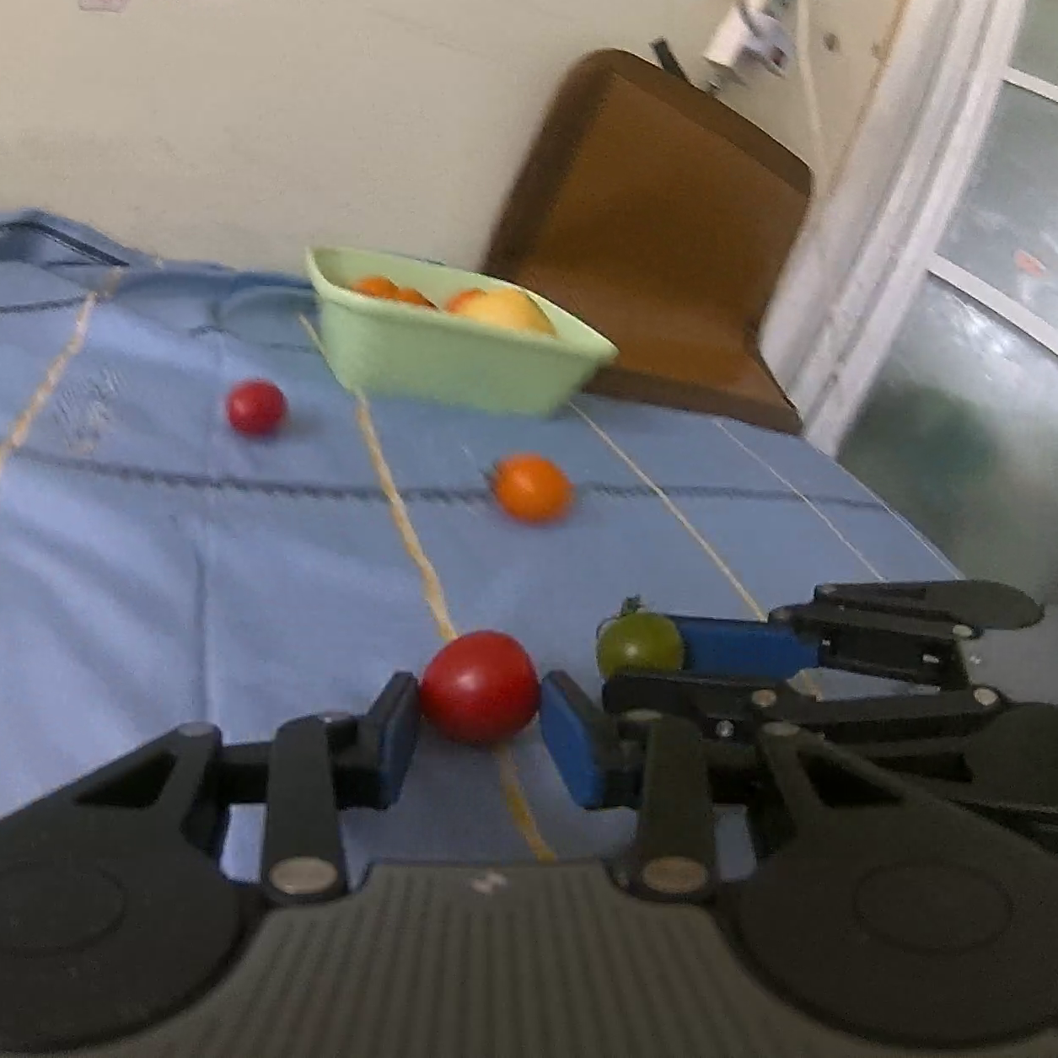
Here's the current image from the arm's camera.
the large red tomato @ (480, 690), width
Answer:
It measures about 30 millimeters.
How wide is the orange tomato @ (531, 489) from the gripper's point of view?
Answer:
Just about 33 millimeters.
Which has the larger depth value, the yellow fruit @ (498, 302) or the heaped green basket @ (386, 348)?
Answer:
Probably the yellow fruit.
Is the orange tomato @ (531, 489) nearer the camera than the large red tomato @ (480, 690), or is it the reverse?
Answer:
Closer: the large red tomato
